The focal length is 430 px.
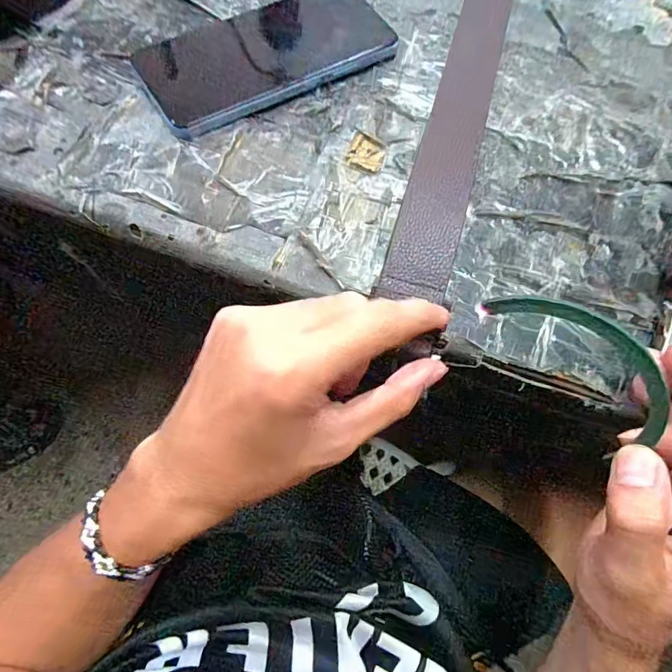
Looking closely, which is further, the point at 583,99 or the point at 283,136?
the point at 583,99

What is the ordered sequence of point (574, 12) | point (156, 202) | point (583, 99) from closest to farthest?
point (156, 202)
point (583, 99)
point (574, 12)

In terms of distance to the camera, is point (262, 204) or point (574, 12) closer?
point (262, 204)

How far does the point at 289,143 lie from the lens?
0.891ft

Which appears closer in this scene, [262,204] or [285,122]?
[262,204]

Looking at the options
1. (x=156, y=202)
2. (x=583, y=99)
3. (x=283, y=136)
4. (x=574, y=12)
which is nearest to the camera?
(x=156, y=202)

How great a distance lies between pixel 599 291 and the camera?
0.797 ft

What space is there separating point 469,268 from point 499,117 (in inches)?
4.67

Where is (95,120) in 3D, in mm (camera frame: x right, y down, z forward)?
(-143, -128, 268)

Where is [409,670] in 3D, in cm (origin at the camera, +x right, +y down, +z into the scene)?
(4.9, 22.5, 27.5)

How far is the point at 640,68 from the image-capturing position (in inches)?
12.39

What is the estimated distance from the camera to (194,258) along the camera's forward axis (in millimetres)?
241

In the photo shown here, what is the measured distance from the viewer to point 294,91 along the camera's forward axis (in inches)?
11.31

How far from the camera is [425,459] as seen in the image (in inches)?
22.07

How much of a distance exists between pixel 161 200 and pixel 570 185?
9.58 inches

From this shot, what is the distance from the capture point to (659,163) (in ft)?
0.92

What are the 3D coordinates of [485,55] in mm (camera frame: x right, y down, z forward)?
(103, -191, 309)

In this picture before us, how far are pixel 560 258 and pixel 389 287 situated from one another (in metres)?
0.11

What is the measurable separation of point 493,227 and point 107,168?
8.79 inches

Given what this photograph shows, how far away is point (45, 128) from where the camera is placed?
0.26 m

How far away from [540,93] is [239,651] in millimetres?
408

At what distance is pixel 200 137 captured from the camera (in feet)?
0.87

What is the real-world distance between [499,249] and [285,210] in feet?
0.41
